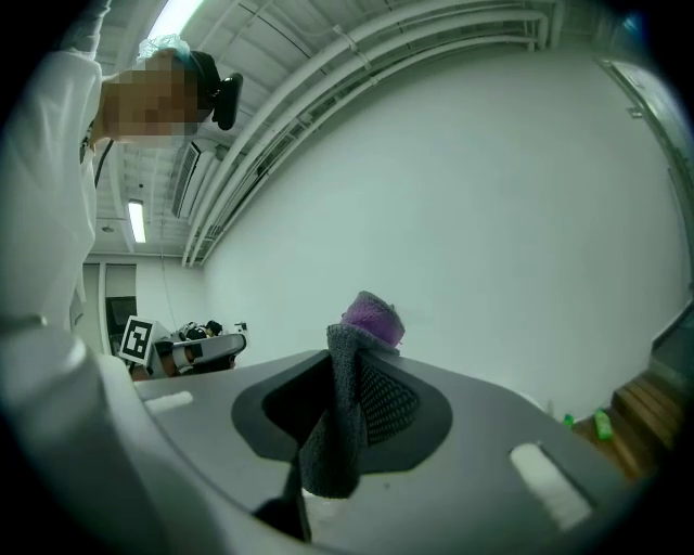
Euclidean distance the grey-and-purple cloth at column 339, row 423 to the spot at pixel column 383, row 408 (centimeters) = 4.4
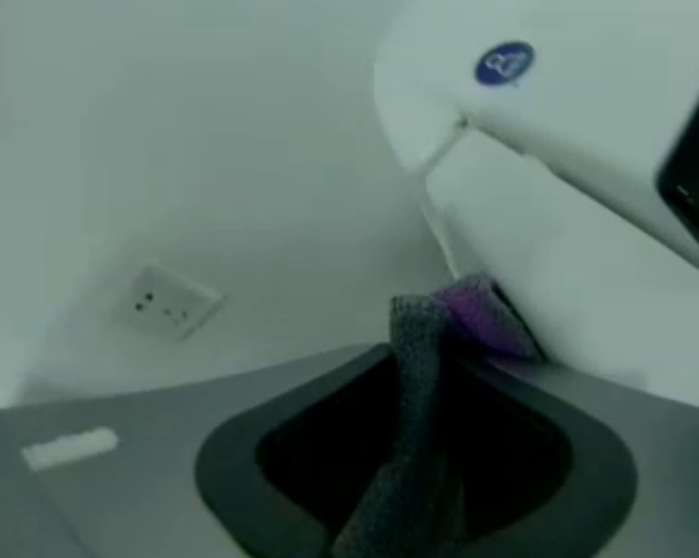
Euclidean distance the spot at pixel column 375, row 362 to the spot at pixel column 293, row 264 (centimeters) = 25.9
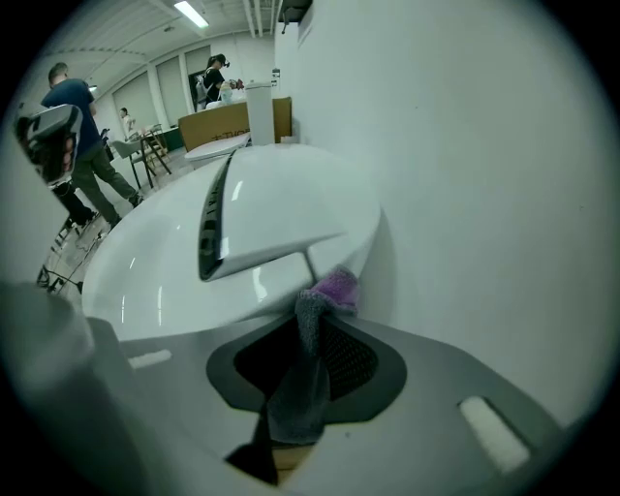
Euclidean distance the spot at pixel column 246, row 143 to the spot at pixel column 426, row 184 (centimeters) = 90.7
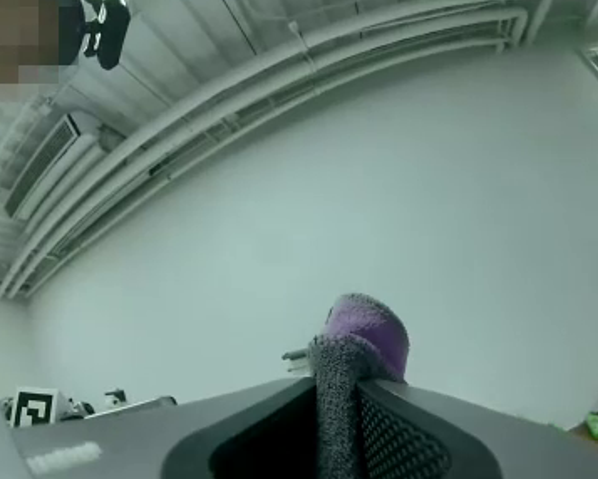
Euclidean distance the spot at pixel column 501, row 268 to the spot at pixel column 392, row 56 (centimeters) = 152.2
